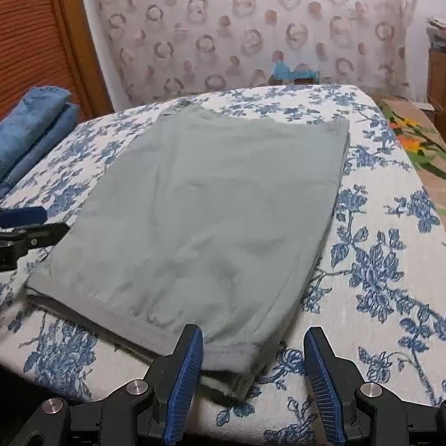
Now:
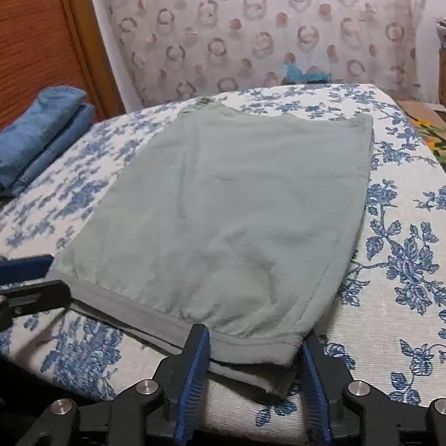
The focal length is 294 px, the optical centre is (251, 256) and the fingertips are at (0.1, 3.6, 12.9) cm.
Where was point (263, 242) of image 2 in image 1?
[230, 249]
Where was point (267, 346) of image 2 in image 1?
[225, 354]
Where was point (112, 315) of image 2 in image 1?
[88, 318]
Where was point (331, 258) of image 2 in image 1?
[293, 265]
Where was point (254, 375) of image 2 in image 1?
[214, 379]
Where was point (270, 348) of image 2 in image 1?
[228, 356]
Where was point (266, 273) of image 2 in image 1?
[229, 282]
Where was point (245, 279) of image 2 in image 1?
[209, 287]
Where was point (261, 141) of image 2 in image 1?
[236, 146]
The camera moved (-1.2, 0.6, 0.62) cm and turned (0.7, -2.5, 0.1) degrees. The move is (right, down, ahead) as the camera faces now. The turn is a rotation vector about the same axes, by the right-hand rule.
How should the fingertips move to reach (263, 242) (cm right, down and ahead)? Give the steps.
Same point in image 1: (230, 249)
Lens distortion: small
Corrected for the turn = (230, 249) rotated by (-0.7, 2.5, -0.1) degrees = (243, 253)
Parallax in x = 243 - 263 = -20 px
Pixels from centre = 243 - 251 = -8 px
Depth = (focal length * move right - pixels from centre * move ahead) / parallax = (294 * (-1.2) - (-8) * 0.62) / (-20) = (-352.8 - (-4.96)) / (-20) = -347.84 / (-20) = 17.4 cm
Right of the camera = (x - centre x) * depth / focal length = (263 - 251) * 17.4 / 294 = 0.7 cm
Down from the camera = (y - centre y) * depth / focal length = (242 - 256) * 17.4 / 294 = -0.8 cm
Offset = (right, down, depth) - fingertips = (0.7, -0.8, 17.4) - (0.1, 3.6, 12.9) = (0.6, -4.4, 4.5) cm
Would the fingertips close on that exact spot? no
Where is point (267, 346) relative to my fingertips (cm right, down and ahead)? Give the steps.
Same point in image 1: (225, 354)
Lens distortion: small
Corrected for the turn = (225, 354) rotated by (-0.7, 2.5, -0.1) degrees = (238, 358)
Parallax in x = 238 - 267 = -29 px
Pixels from centre = 238 - 251 = -13 px
Depth = (focal length * move right - pixels from centre * move ahead) / parallax = (294 * (-1.2) - (-13) * 0.62) / (-29) = (-352.8 - (-8.06)) / (-29) = -344.74 / (-29) = 11.9 cm
Right of the camera = (x - centre x) * depth / focal length = (267 - 251) * 11.9 / 294 = 0.6 cm
Down from the camera = (y - centre y) * depth / focal length = (346 - 256) * 11.9 / 294 = 3.6 cm
Offset = (right, down, depth) - fingertips = (0.6, 3.6, 11.9) - (0.1, 3.6, 12.9) = (0.5, 0.0, -1.0) cm
Would the fingertips close on that exact spot? yes
